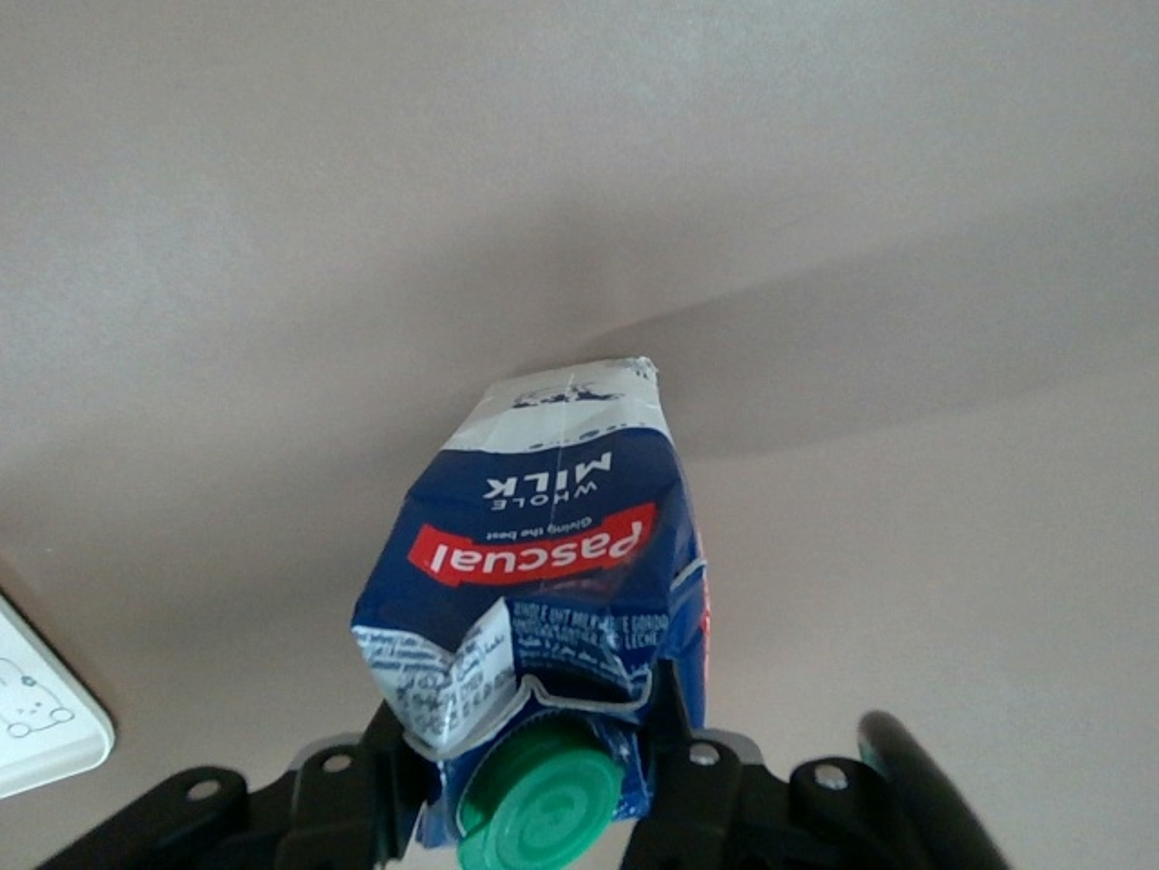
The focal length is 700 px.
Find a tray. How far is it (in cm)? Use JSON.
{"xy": [37, 715], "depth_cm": 48.6}
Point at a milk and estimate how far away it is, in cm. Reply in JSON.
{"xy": [535, 562], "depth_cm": 13.2}
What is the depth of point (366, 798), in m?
0.105
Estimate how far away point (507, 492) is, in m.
0.155
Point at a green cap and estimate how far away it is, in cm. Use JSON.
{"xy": [538, 818], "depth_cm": 12.6}
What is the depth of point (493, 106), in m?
0.310
